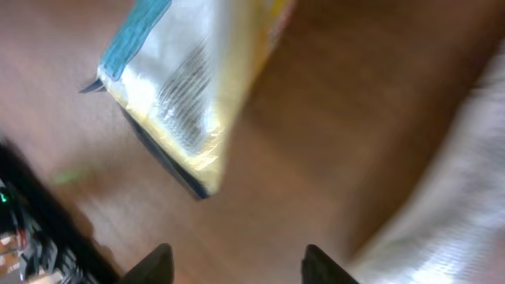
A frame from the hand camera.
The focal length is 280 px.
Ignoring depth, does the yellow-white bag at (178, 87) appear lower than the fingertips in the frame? No.
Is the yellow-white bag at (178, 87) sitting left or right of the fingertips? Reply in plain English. Hmm, left.
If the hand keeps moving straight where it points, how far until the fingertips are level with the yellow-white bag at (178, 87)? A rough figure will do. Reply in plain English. The yellow-white bag at (178, 87) is 9 centimeters ahead.
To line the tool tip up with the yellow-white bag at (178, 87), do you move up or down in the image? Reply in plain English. It's up.
